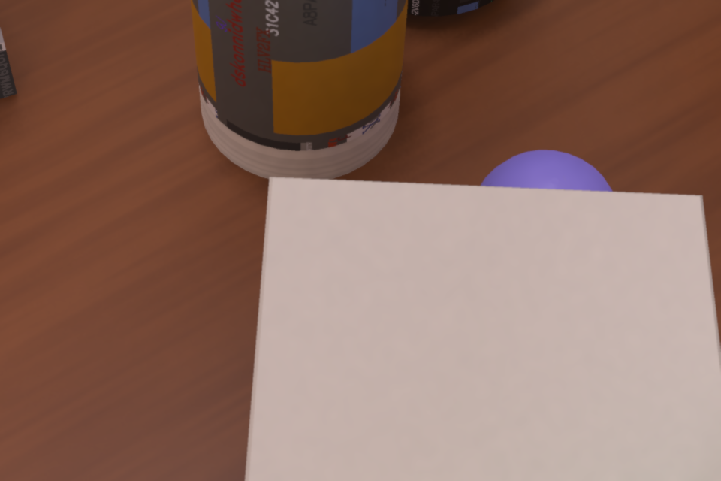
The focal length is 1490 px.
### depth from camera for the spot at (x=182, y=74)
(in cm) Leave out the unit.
43.9

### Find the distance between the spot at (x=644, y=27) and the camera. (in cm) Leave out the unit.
45.5

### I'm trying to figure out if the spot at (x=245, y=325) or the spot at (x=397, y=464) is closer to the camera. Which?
spot at (x=397, y=464)

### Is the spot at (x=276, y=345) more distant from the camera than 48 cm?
no

